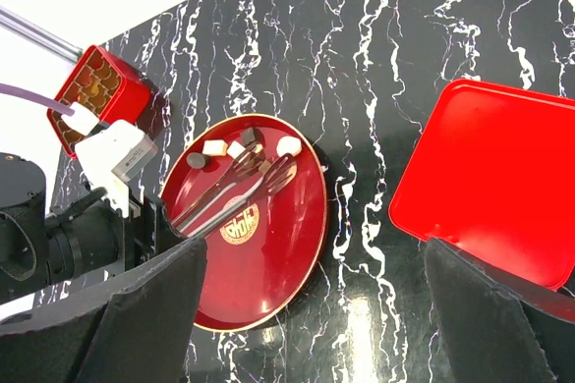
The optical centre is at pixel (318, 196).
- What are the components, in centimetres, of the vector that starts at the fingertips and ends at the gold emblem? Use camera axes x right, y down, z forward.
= (-10.7, 2.4, 39.2)
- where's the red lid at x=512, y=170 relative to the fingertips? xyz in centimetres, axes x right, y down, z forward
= (20.2, -4.7, 24.6)
